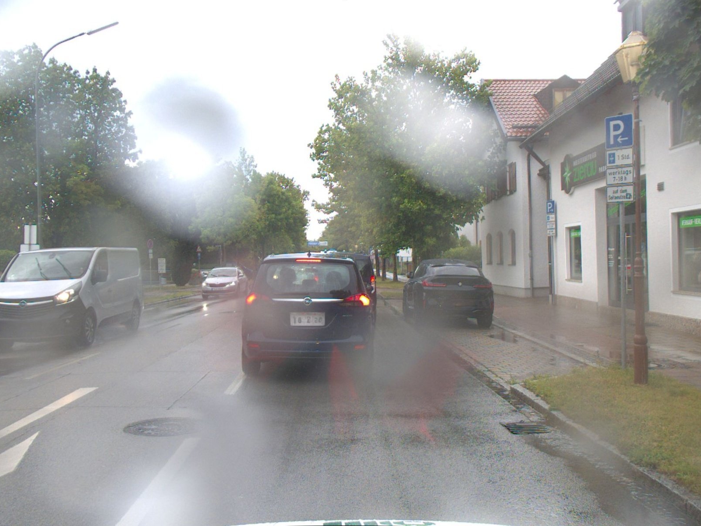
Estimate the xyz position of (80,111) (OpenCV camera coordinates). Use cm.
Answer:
(-1310, -700, 3416)

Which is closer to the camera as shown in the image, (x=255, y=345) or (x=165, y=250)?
(x=255, y=345)

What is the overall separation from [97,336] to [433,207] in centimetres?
1714

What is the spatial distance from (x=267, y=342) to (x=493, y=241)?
26.9 m

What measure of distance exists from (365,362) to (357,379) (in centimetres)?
23

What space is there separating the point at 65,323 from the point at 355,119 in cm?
1846

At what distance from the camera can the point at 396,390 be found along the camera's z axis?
8661mm

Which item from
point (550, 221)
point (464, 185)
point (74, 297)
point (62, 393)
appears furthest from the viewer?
point (464, 185)

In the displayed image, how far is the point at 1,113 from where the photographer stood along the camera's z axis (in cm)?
3026

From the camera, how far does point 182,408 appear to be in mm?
7495

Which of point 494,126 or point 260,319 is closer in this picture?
point 260,319

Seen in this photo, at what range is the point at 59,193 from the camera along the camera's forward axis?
1207 inches

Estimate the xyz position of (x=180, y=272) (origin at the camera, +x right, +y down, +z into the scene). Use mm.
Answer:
(-13046, 716, 54126)

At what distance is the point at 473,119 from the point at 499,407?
2459 cm

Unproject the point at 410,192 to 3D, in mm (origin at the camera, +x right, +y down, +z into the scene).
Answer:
(2443, -2747, 28860)

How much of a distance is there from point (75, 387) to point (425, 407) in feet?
14.6

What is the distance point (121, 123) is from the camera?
3346 cm

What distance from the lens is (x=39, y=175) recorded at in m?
27.5

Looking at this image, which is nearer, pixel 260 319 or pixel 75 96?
pixel 260 319

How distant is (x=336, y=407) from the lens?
8835mm

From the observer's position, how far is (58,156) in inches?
1190

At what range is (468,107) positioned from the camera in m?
31.3

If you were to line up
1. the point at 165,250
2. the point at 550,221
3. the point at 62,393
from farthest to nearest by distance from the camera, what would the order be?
the point at 165,250 → the point at 550,221 → the point at 62,393
